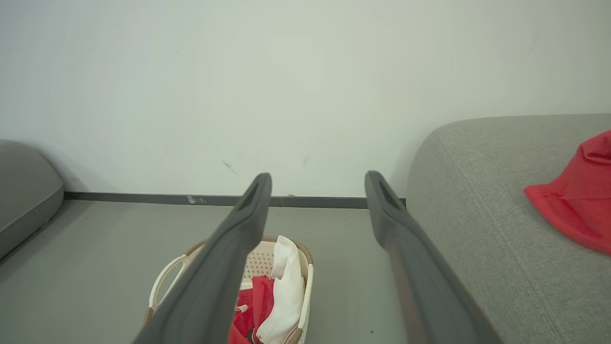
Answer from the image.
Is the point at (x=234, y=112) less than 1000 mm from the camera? Yes
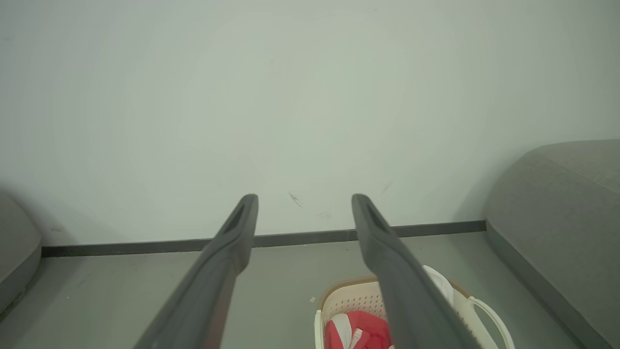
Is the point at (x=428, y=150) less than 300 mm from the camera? No
